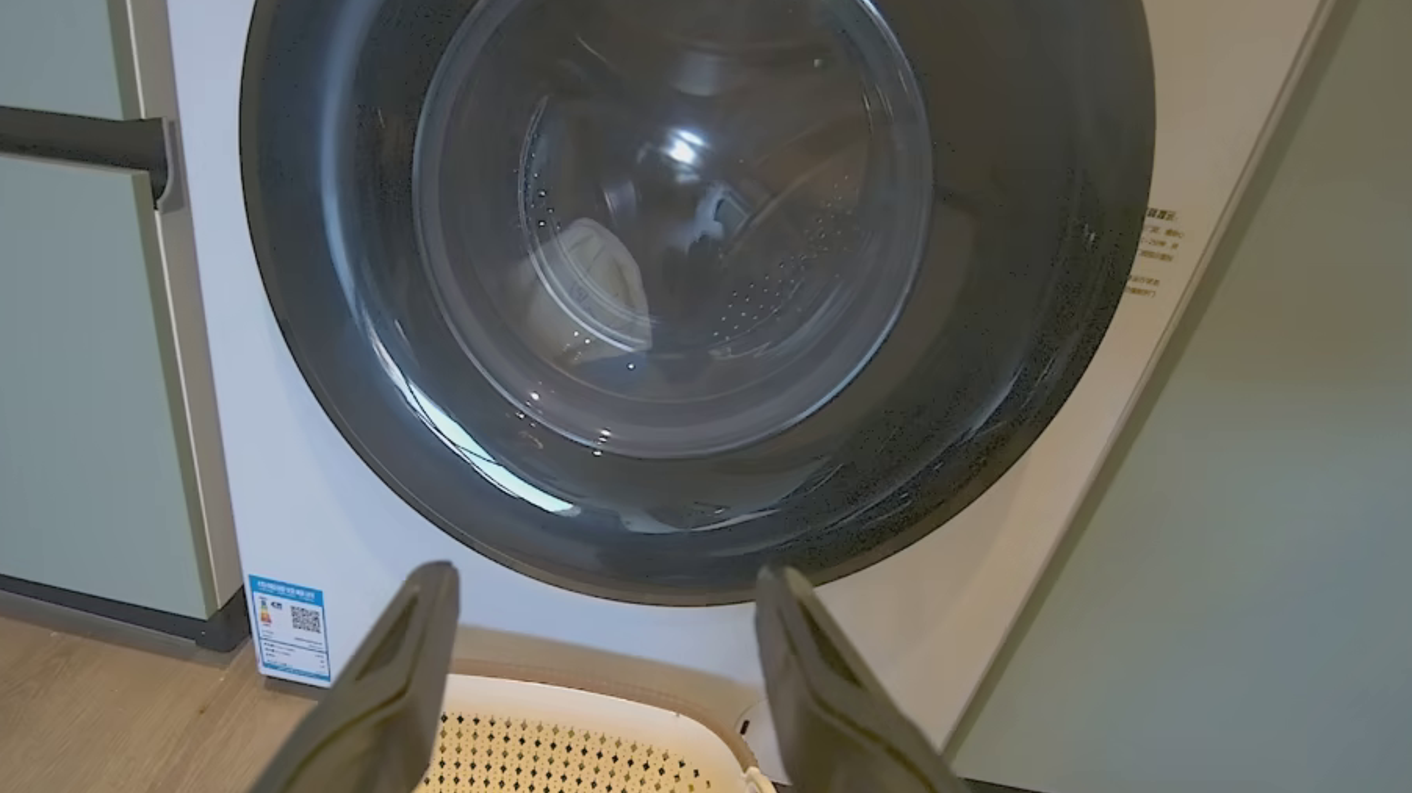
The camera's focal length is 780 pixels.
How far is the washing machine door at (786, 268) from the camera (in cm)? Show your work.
Physical size ≈ 48.5 cm
Edges: (259, 268), (1131, 268)
Apparent size = 1131 - 259 = 872 px
Depth = focal length · physical size / apparent size = 780 · 48.5 / 872 = 43.4 cm
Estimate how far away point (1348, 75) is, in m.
0.367
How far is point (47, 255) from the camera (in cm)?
53.4
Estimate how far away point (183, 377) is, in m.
0.569
